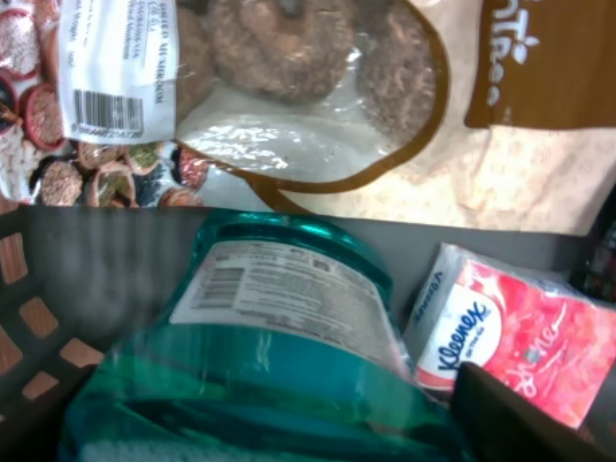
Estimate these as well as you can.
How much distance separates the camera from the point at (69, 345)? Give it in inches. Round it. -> 7 inches.
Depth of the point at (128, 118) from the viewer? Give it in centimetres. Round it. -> 14 centimetres.
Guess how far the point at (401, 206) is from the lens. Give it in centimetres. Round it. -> 18 centimetres.
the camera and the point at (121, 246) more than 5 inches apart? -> Yes.
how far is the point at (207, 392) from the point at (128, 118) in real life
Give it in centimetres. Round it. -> 11 centimetres.
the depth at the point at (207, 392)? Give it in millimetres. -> 66 millimetres.
